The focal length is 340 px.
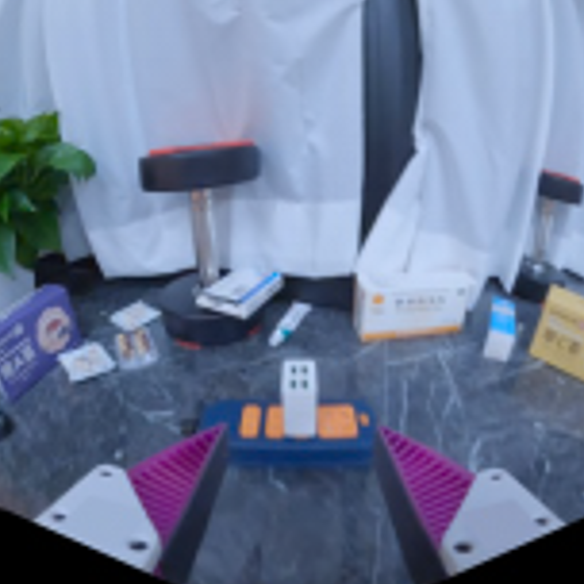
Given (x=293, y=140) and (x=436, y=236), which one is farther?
(x=436, y=236)

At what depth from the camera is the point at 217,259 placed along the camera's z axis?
486 millimetres

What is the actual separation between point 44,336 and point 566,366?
0.76 m

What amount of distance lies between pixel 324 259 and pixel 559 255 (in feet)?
1.98

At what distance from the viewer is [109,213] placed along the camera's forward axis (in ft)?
1.64

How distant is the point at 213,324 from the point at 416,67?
470mm

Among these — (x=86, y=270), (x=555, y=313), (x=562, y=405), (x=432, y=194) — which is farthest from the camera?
(x=86, y=270)

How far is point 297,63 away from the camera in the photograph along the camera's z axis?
13.61 inches

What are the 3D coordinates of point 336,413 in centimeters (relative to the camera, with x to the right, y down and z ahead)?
(4.1, 11.4, 30.2)

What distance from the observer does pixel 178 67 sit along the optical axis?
37.6 cm

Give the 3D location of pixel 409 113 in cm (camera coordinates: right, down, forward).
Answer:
(16.4, -25.6, 40.9)

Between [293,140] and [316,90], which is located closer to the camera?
[316,90]

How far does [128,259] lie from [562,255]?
37.31 inches

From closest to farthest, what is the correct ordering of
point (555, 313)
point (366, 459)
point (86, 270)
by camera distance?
point (366, 459), point (555, 313), point (86, 270)

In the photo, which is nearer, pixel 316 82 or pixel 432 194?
pixel 316 82

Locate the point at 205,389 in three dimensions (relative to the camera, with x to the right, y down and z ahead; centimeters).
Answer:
(-10.4, 11.6, 38.2)

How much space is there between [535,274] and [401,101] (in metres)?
0.45

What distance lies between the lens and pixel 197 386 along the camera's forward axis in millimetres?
388

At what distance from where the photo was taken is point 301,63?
13.69 inches

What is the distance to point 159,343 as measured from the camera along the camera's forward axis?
464mm

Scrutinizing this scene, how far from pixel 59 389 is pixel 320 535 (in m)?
0.37

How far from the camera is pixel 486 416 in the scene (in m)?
0.32

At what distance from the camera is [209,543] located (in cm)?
20.6
